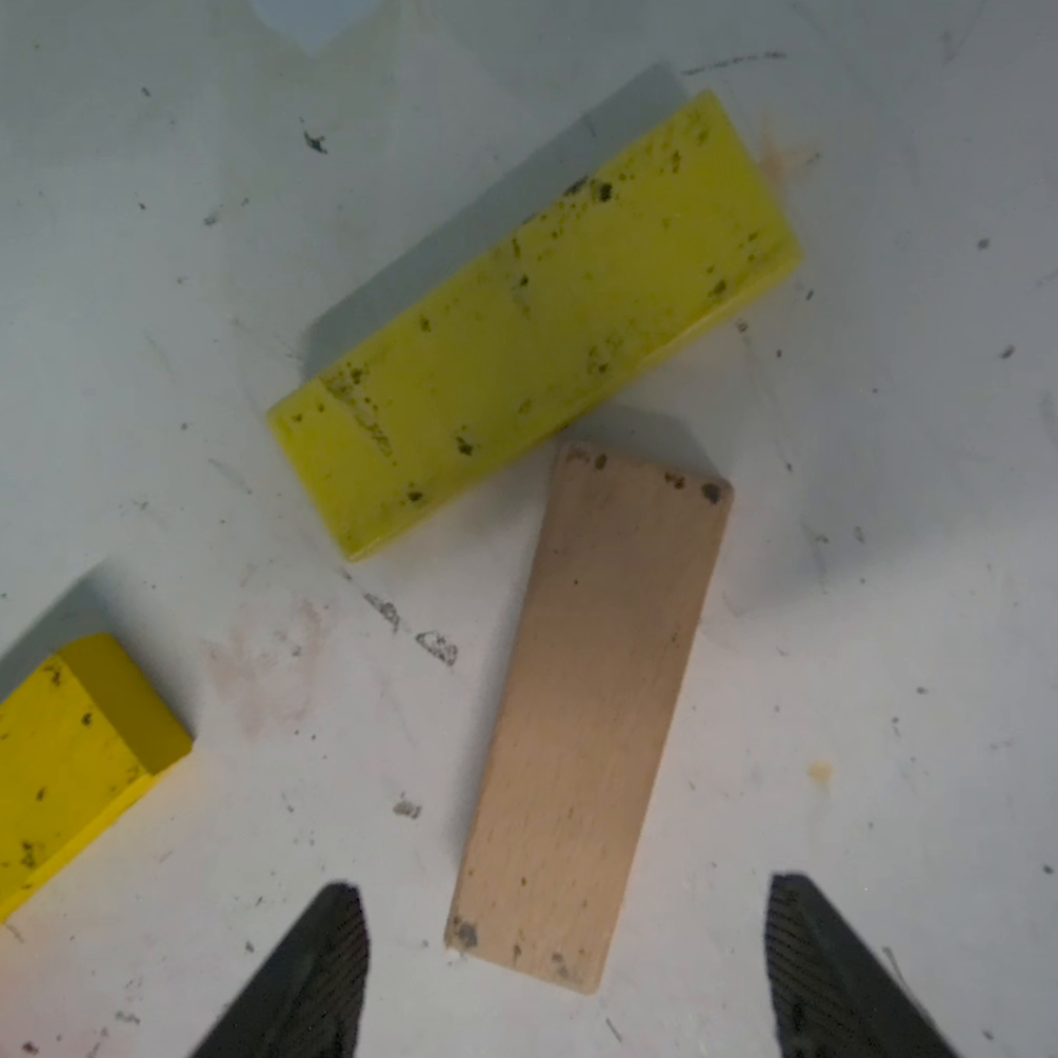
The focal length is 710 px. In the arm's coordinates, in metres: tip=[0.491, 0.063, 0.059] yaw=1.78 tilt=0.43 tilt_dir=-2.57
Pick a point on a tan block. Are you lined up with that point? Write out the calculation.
Tan block: pixel (595, 714)
Spot straight below the gripper: (580, 798)
Gap right in the picture ≈ 0.002 m
Gap up in the picture ≈ 0.014 m
Picture right, in the arm's axes = (cos(yaw), sin(yaw)) = (cos(1.78), sin(1.78)) = (-0.208, 0.978)
Picture up, in the arm's axes = (-sin(yaw), cos(yaw)) = (-0.978, -0.208)
Move = gap right * picture right + gap up * picture up = 0.002 * (-0.208, 0.978) + 0.014 * (-0.978, -0.208) = (-0.014, -0.001) m
Target = tip + move = (0.491, 0.063) + (-0.014, -0.001) = (0.477, 0.062) m
Distance to move = sqrt((-0.014)^2 + (-0.001)^2) = 0.014 m
Lined up (within 0.02 m)? 0.014 < 0.02, so yes
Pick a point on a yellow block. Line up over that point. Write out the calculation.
Yellow block: pixel (535, 319)
Spot straight below the gripper: (580, 798)
Gap right in the picture ≈ -0.008 m
Gap up in the picture ≈ 0.077 m
Picture right, in the arm's axes = (cos(yaw), sin(yaw)) = (cos(1.78), sin(1.78)) = (-0.208, 0.978)
Picture up, in the arm's axes = (-sin(yaw), cos(yaw)) = (-0.978, -0.208)
Move = gap right * picture right + gap up * picture up = -0.008 * (-0.208, 0.978) + 0.077 * (-0.978, -0.208) = (-0.074, -0.024) m
Target = tip + move = (0.491, 0.063) + (-0.074, -0.024) = (0.417, 0.039) m
Distance to move = sqrt((-0.074)^2 + (-0.024)^2) = 0.078 m
Already lined up (within 0.02 m)? 0.078 >= 0.02, so no
